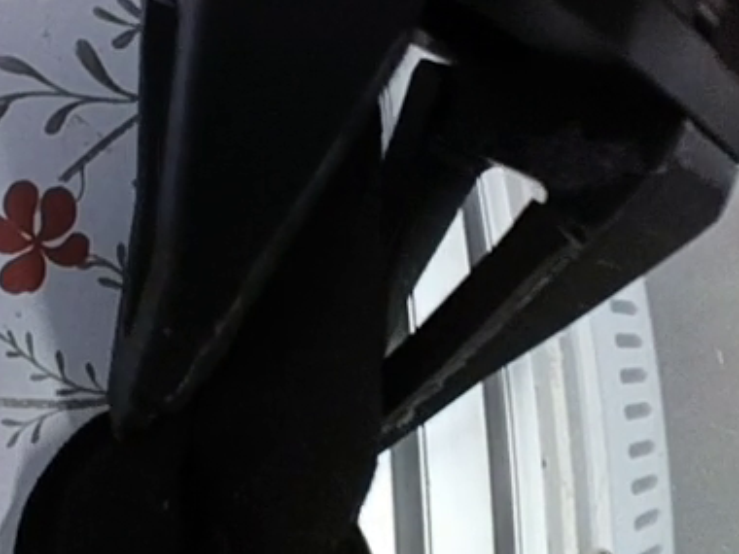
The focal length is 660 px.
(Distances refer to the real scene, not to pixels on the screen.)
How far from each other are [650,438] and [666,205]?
14.0cm

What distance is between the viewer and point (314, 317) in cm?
8.7

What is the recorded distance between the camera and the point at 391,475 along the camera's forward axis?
0.130 meters

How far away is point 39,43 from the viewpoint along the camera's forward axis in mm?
103

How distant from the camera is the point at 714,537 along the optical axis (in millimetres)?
211

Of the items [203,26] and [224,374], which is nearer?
[203,26]

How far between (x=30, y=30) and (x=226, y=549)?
9.3 centimetres

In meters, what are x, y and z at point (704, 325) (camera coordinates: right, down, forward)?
(0.132, 0.021, 0.239)

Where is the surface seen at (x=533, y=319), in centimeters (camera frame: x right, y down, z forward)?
(2.2, 0.6, 8.8)

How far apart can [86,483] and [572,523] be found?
0.407ft

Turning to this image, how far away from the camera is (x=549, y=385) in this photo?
0.547 ft

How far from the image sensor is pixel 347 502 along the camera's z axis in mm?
89

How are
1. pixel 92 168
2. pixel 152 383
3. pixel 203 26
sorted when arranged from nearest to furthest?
1. pixel 203 26
2. pixel 152 383
3. pixel 92 168

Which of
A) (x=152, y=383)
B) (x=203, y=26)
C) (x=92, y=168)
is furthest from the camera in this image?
(x=92, y=168)

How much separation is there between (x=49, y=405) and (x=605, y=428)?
0.146 meters

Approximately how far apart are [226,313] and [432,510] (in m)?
0.082

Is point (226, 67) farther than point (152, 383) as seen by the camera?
No

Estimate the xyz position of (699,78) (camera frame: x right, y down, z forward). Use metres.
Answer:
(0.040, -0.022, 0.070)

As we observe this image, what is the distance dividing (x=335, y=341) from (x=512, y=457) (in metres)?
0.083

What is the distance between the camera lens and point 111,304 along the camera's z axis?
10.2 centimetres

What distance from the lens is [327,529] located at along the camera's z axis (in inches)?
3.40

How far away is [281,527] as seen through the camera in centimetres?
8.4

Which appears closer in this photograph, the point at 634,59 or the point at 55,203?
the point at 634,59
